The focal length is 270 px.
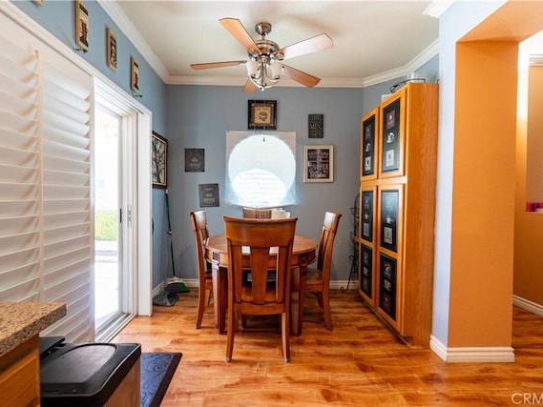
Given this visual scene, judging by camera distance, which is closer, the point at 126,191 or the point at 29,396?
the point at 29,396

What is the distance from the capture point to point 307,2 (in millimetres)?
1967

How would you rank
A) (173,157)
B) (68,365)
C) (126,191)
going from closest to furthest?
(68,365), (126,191), (173,157)

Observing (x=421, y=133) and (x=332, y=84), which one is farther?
(x=332, y=84)

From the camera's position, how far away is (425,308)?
2.08 metres

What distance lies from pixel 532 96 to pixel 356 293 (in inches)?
108

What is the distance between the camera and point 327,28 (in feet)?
7.54

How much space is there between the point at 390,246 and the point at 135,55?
2.79 meters

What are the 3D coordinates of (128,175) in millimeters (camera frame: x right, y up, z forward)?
(-1359, 262, 2494)

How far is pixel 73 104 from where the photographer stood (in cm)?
147

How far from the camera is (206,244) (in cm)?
228

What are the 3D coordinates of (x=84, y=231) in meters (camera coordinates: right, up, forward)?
(-1.15, -0.17, 1.60)

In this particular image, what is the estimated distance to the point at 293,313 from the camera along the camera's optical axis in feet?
7.32

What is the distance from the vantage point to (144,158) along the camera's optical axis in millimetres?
2525

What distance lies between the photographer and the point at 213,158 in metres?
3.33

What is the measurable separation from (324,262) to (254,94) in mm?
2196

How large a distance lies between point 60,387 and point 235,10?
242 centimetres

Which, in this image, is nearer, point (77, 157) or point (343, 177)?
point (77, 157)

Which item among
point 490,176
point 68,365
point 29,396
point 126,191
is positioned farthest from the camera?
point 126,191

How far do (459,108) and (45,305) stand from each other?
2.39 meters

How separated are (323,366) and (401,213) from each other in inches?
48.7

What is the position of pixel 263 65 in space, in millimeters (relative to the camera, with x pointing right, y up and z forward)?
(-63, 1085, 2105)

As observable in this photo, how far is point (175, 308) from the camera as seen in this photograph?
272 centimetres
